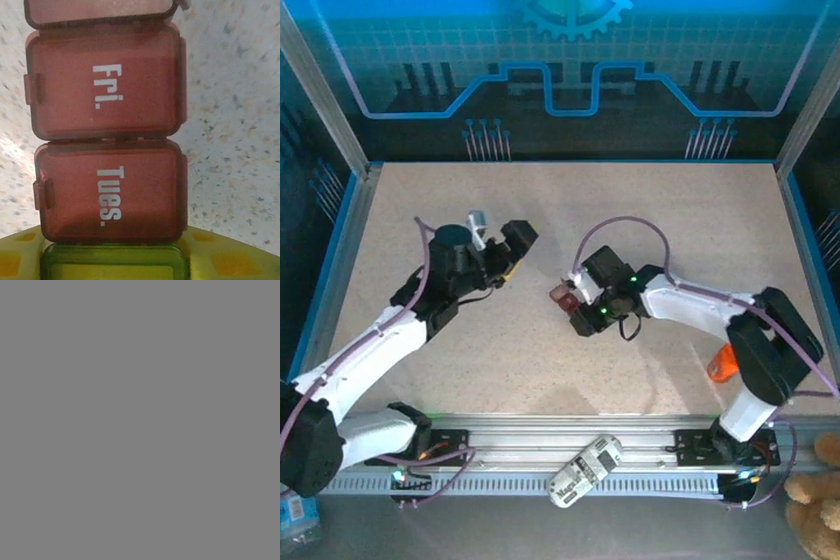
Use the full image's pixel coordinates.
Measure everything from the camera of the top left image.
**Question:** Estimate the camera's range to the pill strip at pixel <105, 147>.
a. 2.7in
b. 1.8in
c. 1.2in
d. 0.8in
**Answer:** a

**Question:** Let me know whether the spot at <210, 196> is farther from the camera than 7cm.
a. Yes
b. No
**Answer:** a

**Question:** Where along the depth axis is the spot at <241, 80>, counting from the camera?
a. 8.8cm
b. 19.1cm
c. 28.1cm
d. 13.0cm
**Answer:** d

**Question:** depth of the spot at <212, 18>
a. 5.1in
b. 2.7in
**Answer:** a

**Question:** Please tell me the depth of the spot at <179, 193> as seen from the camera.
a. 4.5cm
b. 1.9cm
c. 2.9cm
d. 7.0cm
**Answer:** d

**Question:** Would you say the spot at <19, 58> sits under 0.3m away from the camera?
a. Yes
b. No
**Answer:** a

